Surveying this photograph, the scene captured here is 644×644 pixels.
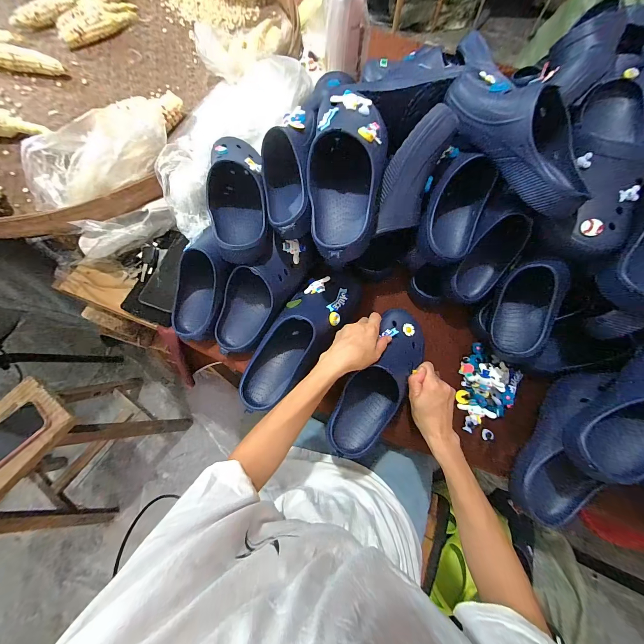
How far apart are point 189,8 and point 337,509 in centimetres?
143.8

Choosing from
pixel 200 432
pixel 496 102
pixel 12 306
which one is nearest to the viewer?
pixel 496 102

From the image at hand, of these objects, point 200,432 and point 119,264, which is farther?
point 200,432

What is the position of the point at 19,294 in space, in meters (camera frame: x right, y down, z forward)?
(-0.765, -0.070, 0.709)

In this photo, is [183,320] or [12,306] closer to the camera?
[183,320]

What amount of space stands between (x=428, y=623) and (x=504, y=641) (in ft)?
0.25

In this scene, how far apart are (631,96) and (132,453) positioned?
5.492 feet

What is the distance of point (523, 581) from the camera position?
0.35 metres

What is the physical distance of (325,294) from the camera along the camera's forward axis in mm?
526

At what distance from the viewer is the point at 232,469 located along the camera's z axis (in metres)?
0.36

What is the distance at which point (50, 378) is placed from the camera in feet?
3.60

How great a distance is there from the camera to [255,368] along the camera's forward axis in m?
0.52

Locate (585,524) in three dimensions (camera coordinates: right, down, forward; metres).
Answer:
(1.041, 0.797, 1.106)

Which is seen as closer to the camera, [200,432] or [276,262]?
[276,262]

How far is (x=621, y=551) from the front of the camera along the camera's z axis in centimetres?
103.1

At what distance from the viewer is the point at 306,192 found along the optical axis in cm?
43.0

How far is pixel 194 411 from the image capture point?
44.71 inches

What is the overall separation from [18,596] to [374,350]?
5.341 ft

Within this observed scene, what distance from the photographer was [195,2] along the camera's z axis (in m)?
0.89

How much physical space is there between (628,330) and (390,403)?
1.220 ft

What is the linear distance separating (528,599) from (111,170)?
92.3 centimetres

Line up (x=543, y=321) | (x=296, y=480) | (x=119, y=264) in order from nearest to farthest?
(x=543, y=321) < (x=296, y=480) < (x=119, y=264)

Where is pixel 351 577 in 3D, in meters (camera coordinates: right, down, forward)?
(0.031, 0.267, 0.293)
